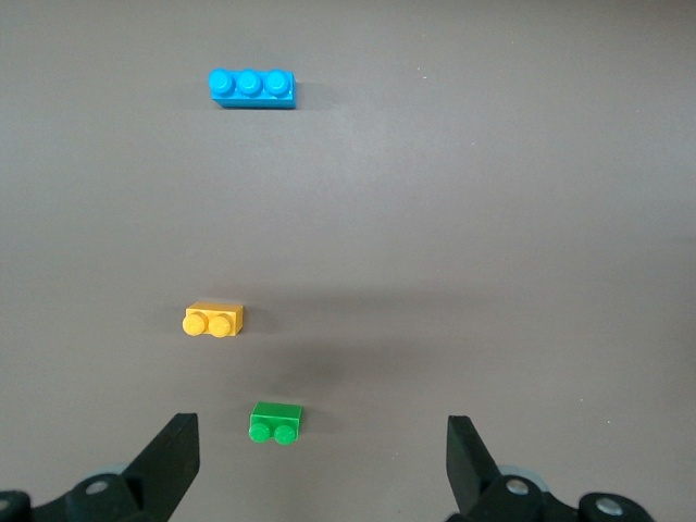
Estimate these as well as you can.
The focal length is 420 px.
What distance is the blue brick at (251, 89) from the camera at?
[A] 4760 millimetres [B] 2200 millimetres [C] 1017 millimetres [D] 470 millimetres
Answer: [D]
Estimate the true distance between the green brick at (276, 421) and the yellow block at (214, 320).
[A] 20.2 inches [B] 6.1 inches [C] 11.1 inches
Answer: [B]
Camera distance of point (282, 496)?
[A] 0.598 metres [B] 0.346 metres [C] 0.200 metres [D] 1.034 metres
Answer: [A]
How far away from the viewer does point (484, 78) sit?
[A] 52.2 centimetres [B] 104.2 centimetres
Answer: [A]
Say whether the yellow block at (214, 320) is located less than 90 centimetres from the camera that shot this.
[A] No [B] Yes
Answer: [B]
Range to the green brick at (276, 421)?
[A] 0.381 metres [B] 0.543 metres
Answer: [B]
